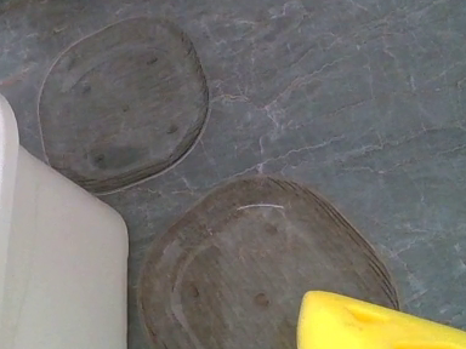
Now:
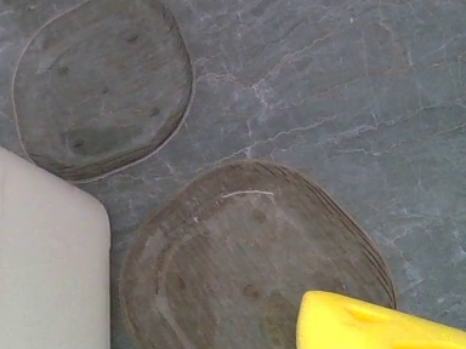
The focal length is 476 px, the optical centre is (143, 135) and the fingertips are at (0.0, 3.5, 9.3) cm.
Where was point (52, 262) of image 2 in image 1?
[77, 265]
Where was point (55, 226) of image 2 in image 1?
[80, 231]
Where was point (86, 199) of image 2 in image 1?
[107, 210]
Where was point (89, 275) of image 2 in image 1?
[109, 280]
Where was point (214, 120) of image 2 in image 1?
[228, 138]
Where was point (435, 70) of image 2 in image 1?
[436, 95]
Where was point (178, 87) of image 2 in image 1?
[195, 107]
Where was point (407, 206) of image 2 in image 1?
[410, 221]
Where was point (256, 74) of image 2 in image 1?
[268, 96]
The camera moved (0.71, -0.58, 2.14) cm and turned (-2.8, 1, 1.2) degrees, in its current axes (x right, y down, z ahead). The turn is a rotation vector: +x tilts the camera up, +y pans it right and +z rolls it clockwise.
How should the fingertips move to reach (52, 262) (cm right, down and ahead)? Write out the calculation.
Match in image 1: (77, 265)
Lens distortion: small
Without the rotation = (77, 265) rotated by (2.8, -1, -1.2) degrees = (72, 242)
Parallax in x = 72 - 52 = 20 px
Pixels from centre = 72 - 143 = -71 px
Depth = (focal length * move right - pixels from centre * move ahead) / parallax = (476 * 0.71 - (-71) * 2.14) / 20 = (337.96 - (-151.94)) / 20 = 489.9 / 20 = 24.5 cm
Right of the camera = (x - centre x) * depth / focal length = (52 - 143) * 24.5 / 476 = -4.7 cm
Down from the camera = (y - centre y) * depth / focal length = (262 - 135) * 24.5 / 476 = 6.5 cm
Offset = (right, down, depth) - fingertips = (-4.7, 6.5, 24.5) - (0.0, 3.5, 9.3) = (-4.7, 3.0, 15.2) cm
If I closed now, would that point be between the fingertips? no
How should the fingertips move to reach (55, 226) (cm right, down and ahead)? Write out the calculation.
Match in image 1: (80, 231)
Lens distortion: small
Without the rotation = (80, 231) rotated by (2.8, -1, -1.2) degrees = (74, 209)
Parallax in x = 74 - 55 = 19 px
Pixels from centre = 74 - 143 = -69 px
Depth = (focal length * move right - pixels from centre * move ahead) / parallax = (476 * 0.71 - (-69) * 2.14) / 19 = (337.96 - (-147.66)) / 19 = 485.62 / 19 = 25.6 cm
Right of the camera = (x - centre x) * depth / focal length = (55 - 143) * 25.6 / 476 = -4.7 cm
Down from the camera = (y - centre y) * depth / focal length = (226 - 135) * 25.6 / 476 = 4.9 cm
Offset = (right, down, depth) - fingertips = (-4.7, 4.9, 25.6) - (0.0, 3.5, 9.3) = (-4.7, 1.4, 16.3) cm
If I closed now, would that point be between the fingertips? no
